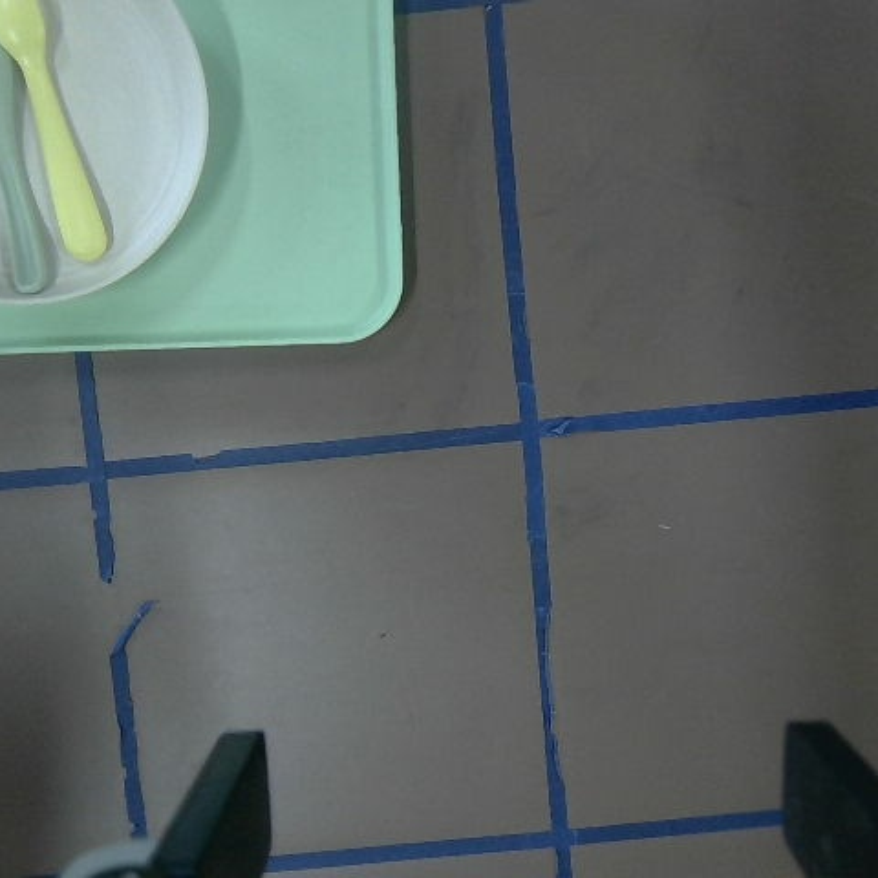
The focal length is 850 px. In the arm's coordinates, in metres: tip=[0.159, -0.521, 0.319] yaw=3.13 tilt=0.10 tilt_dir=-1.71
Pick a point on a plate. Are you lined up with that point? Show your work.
Plate: pixel (127, 63)
Going straight down, the gripper lands at: (477, 541)
Error right in the picture ≈ -0.184 m
Error up in the picture ≈ 0.266 m
Picture right, in the arm's axes = (cos(yaw), sin(yaw)) = (cos(3.13), sin(3.13)) = (-1.000, 0.012)
Picture up, in the arm's axes = (-sin(yaw), cos(yaw)) = (-0.012, -1.000)
Move = error right · picture right + error up · picture up = -0.184 · (-1.000, 0.012) + 0.266 · (-0.012, -1.000) = (0.181, -0.268) m
Goal = tip + move = (0.159, -0.521) + (0.181, -0.268) = (0.340, -0.789) m
Distance to move = √(0.181² + (-0.268)²) = 0.323 m
Lined up (within 0.02 m)? 0.323 ≥ 0.02, so no
